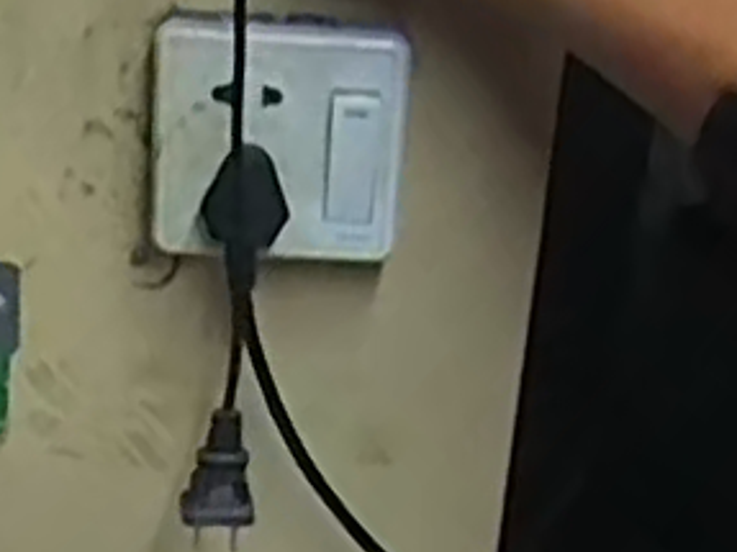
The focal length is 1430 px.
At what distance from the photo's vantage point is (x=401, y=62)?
501mm

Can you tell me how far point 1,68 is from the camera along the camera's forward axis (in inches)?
20.62

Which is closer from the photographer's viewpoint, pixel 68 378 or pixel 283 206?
pixel 283 206

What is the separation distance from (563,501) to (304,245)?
1143 mm

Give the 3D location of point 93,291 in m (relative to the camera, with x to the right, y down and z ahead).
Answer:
(-0.107, 0.006, 0.552)

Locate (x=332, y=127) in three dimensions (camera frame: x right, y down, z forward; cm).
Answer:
(-1.3, -5.3, 50.4)

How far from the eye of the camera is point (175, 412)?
0.576 meters

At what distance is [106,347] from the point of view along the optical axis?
56.4cm

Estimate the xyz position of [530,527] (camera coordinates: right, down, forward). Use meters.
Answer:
(0.183, 0.285, 1.630)

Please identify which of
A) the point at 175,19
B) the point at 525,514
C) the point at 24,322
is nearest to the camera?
the point at 175,19

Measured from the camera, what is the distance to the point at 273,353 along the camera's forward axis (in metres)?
0.559

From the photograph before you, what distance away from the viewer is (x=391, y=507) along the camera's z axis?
0.583 m

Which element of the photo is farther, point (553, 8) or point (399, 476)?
point (399, 476)

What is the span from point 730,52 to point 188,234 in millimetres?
218

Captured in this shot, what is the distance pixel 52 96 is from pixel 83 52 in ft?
0.068

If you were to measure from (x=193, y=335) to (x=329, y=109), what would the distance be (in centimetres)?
11.7

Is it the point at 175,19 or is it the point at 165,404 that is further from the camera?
the point at 165,404

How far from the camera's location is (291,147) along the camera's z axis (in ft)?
1.668

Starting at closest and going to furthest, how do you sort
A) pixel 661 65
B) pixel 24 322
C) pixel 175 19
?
pixel 661 65 < pixel 175 19 < pixel 24 322

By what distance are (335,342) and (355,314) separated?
1.4cm

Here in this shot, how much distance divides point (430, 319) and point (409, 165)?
0.210 ft

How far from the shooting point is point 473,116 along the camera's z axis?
21.06 inches

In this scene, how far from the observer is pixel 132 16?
20.44 inches
